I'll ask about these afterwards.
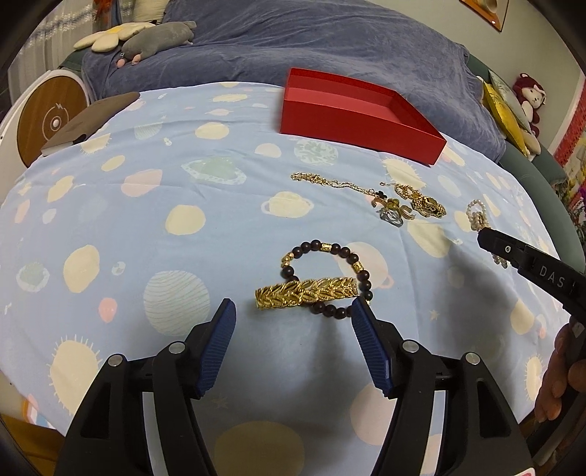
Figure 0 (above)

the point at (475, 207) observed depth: 6.8 inches
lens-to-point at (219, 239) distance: 6.5 inches
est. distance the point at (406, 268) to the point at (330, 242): 2.8 inches
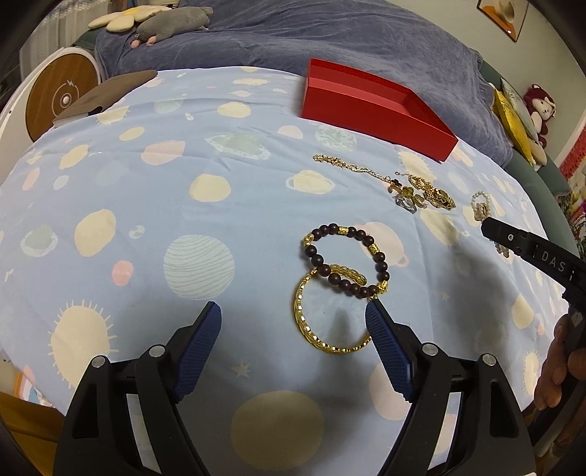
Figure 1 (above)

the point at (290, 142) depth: 9.0 inches
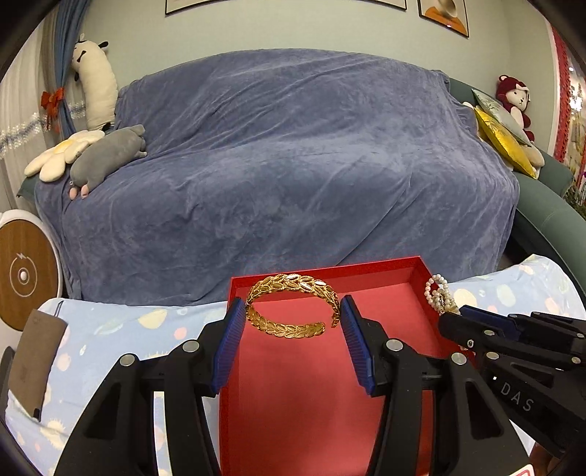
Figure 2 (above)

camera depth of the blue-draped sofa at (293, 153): 27.6 inches
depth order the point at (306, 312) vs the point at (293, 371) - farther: the point at (306, 312)
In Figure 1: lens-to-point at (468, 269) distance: 7.3 inches
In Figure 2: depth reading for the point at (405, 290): 11.1 inches
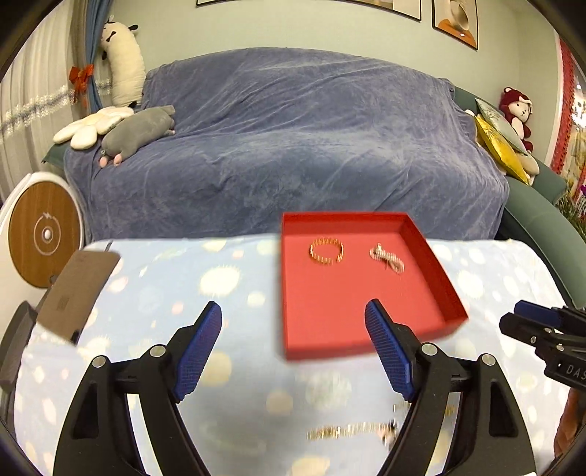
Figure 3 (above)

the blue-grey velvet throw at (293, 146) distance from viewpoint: 31.0 inches
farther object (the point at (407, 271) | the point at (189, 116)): the point at (189, 116)
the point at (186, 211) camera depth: 31.4 inches
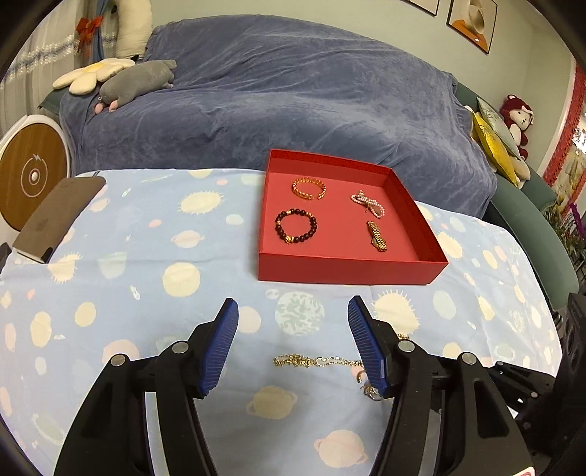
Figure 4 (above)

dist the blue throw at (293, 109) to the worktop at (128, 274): 30.1 inches
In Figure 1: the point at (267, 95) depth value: 11.6 inches
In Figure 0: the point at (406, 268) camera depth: 6.9 inches
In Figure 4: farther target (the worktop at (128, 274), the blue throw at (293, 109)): the blue throw
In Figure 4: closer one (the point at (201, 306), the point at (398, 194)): the point at (201, 306)
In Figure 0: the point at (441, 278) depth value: 7.0 inches
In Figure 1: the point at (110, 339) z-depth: 3.8 inches
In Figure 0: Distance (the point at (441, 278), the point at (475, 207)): 3.3 inches
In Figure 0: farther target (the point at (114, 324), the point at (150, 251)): the point at (150, 251)
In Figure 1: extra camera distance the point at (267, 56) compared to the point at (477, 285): 17.9 inches
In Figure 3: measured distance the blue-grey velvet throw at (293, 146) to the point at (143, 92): 47.7 inches
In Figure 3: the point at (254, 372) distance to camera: 9.1 inches
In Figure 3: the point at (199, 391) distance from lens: 8.1 inches
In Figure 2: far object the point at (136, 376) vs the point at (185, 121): the point at (185, 121)
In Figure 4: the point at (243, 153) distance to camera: 29.6 inches
